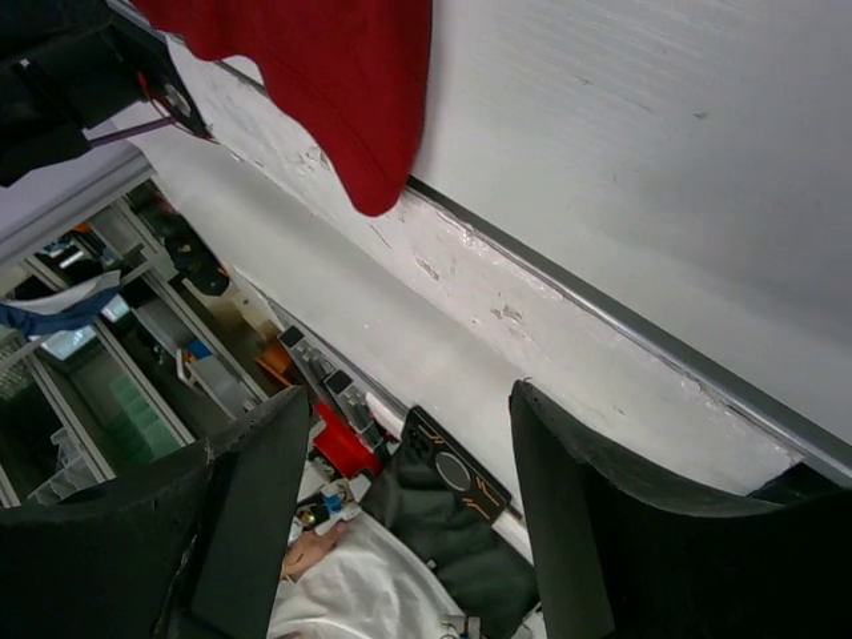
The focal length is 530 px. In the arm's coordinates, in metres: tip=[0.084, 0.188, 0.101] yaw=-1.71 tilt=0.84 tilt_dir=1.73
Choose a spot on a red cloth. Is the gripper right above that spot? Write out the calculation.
Red cloth: pixel (344, 63)
Where the gripper would land: (582, 238)
Gap right in the image ≈ -0.108 m
Gap up in the image ≈ 0.014 m
Image right, in the arm's axes = (cos(yaw), sin(yaw)) = (cos(-1.71), sin(-1.71)) = (-0.139, -0.990)
Image up, in the arm's axes = (-sin(yaw), cos(yaw)) = (0.990, -0.139)
Move = gap right × image right + gap up × image up = -0.108 × (-0.139, -0.990) + 0.014 × (0.990, -0.139) = (0.029, 0.105) m
New position = tip + move = (0.084, 0.188) + (0.029, 0.105) = (0.113, 0.293) m
Length of the move = √(0.029² + 0.105²) = 0.109 m
Lined up (within 0.02 m)? 0.109 ≥ 0.02, so no
